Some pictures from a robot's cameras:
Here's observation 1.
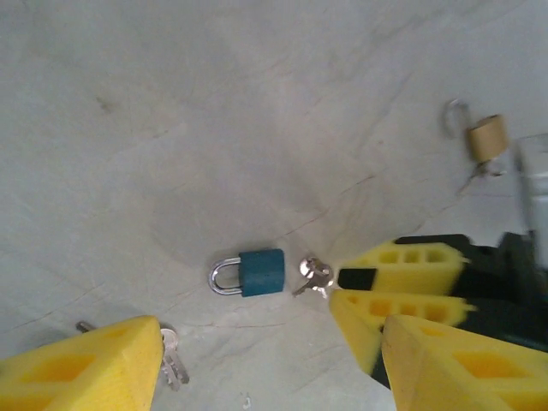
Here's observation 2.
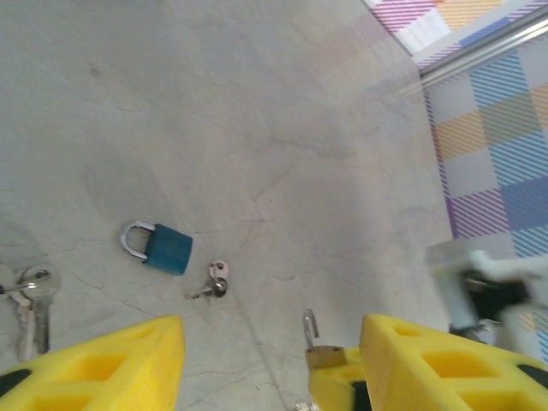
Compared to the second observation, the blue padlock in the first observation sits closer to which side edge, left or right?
Right

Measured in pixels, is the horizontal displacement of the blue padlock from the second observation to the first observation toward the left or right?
Right

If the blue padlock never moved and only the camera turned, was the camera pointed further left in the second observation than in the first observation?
No

